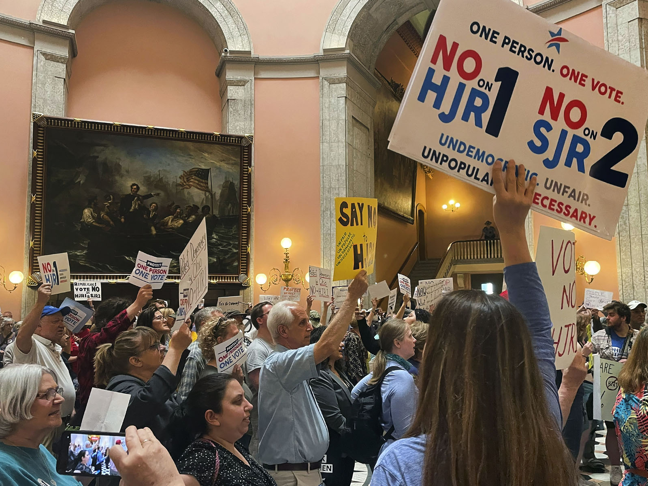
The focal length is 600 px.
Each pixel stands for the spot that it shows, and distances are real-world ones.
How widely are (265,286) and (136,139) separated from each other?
15.1 ft

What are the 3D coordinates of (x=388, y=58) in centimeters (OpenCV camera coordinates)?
(214, -613, 2002)

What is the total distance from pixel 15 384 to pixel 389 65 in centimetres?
1916

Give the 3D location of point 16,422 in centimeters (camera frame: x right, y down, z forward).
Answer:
(-124, 72, 246)

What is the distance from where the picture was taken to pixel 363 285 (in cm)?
323

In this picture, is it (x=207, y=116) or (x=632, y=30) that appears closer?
(x=632, y=30)

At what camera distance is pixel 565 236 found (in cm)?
247

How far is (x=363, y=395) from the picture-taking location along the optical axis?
3817 millimetres

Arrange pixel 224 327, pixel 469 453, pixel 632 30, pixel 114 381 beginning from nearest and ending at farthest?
pixel 469 453 < pixel 114 381 < pixel 224 327 < pixel 632 30

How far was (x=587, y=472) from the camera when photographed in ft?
20.8

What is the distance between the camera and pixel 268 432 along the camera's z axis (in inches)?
132

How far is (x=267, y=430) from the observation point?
11.0 feet

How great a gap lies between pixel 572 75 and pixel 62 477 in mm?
2632

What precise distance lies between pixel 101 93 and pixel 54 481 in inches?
556

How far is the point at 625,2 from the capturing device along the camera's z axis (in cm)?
1132

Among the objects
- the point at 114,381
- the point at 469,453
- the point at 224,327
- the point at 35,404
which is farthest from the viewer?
the point at 224,327

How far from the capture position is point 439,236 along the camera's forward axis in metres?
24.2

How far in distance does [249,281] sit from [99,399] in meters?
12.1

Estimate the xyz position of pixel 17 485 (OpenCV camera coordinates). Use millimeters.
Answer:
(-1135, 897, 2263)

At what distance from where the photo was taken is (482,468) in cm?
114

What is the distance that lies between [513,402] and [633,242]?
36.0 ft

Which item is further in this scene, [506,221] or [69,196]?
[69,196]

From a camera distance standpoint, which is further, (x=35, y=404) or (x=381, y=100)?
(x=381, y=100)
